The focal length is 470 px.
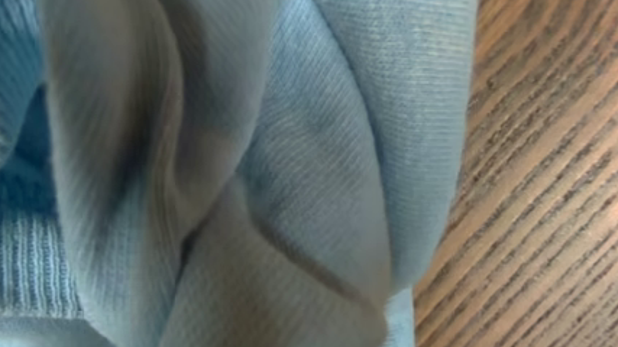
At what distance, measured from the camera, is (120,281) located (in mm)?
74

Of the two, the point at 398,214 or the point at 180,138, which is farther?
the point at 398,214

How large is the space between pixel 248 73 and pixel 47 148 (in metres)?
0.037

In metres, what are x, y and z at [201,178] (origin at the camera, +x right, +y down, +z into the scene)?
(-0.019, 0.001, 0.081)

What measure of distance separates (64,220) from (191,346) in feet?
0.095

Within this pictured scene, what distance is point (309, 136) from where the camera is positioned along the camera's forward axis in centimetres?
8.8

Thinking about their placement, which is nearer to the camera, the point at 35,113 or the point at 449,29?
the point at 35,113

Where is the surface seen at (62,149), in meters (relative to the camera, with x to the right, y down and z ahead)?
(-0.038, -0.004, 0.070)

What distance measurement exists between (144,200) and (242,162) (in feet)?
0.062

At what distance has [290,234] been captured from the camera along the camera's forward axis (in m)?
0.081

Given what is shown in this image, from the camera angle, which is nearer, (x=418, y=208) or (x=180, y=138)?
(x=180, y=138)

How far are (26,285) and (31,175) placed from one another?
19 millimetres

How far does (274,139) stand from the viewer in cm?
8.7

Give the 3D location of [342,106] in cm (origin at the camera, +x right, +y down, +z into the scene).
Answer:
(0.6, -1.3, 9.1)

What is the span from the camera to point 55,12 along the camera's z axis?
0.215 feet

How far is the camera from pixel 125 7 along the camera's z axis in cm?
7.5

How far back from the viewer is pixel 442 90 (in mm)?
97

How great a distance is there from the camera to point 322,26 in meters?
0.092

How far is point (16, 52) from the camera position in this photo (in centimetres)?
6.8

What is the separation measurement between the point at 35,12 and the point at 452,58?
0.246 feet

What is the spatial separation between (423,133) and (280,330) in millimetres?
50
